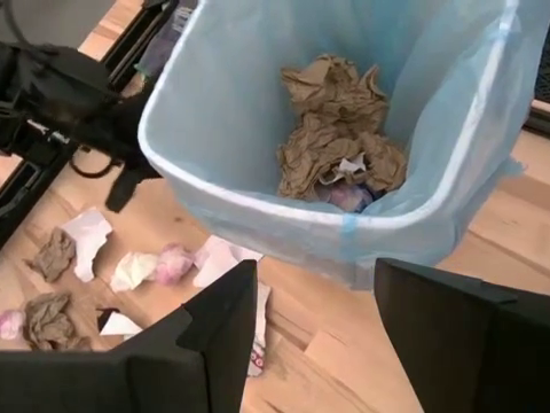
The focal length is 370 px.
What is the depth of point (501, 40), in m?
0.174
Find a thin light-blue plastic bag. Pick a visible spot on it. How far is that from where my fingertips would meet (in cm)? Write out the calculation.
Where the fingertips would meet: pixel (317, 272), depth ≈ 10.9 cm
Thin light-blue plastic bag: pixel (463, 127), depth ≈ 16.2 cm
Ahead = object depth - fingertip depth = 16.2 - 10.9 = 5.3 cm
Right of the fingertips ≈ 6.9 cm
Down from the fingertips ≈ -5.4 cm
Distance = sqrt(ahead^2 + right^2 + down^2) = sqrt(5.3^2 + 6.9^2 + (-5.4)^2) = 10.2 cm
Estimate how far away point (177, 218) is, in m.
0.543
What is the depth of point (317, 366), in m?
0.418
